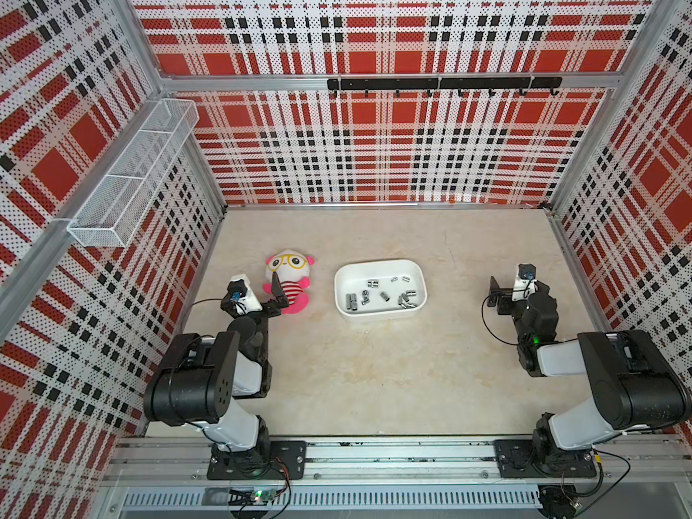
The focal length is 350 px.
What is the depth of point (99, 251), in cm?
72.7
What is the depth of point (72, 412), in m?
0.659
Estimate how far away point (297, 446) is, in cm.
76.7
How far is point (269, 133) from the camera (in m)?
1.061
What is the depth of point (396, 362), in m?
0.897
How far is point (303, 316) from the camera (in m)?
0.966
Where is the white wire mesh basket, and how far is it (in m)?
(110, 218), 0.694 m
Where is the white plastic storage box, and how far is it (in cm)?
(363, 287), 101.7 cm
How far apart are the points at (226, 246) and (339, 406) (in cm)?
63.2
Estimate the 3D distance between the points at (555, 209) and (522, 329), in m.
0.655
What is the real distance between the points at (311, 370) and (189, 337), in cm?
40.9
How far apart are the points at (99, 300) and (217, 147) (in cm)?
56.1
